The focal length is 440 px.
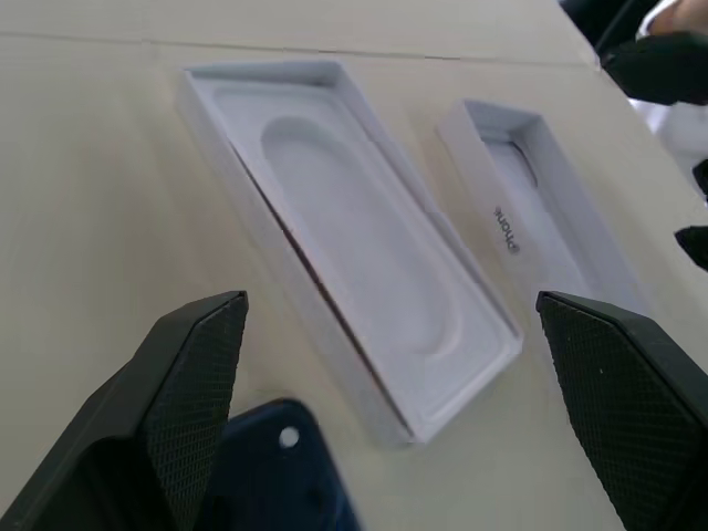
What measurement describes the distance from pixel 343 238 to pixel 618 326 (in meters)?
0.127

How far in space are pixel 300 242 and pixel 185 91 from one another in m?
0.082

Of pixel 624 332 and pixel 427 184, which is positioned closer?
pixel 624 332

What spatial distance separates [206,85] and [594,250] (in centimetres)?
25.7

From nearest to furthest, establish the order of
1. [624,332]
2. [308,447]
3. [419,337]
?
[624,332], [308,447], [419,337]

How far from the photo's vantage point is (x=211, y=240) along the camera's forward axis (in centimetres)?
16.3

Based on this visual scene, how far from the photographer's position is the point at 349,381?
0.533ft

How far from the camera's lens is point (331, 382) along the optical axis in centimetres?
16.3

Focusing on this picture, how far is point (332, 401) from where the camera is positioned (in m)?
0.159

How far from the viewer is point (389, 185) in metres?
0.219

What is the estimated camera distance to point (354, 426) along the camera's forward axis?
0.158 m

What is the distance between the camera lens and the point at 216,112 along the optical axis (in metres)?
0.178

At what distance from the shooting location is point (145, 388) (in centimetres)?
6.1

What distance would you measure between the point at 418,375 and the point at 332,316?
0.042m

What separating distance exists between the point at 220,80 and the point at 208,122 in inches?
1.16

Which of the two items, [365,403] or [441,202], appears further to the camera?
[441,202]

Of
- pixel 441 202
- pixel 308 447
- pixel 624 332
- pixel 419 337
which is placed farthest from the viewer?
pixel 441 202

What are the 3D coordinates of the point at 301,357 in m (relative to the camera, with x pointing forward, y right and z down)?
(0.161, -0.019, 0.033)

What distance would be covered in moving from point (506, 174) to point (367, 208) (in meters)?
0.139

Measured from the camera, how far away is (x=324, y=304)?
16.5cm

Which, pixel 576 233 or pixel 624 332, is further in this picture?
pixel 576 233

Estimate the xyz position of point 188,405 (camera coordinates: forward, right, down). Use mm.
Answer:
(68, -25, 21)

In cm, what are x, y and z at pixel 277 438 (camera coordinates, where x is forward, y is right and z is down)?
(13.9, -2.4, 5.4)
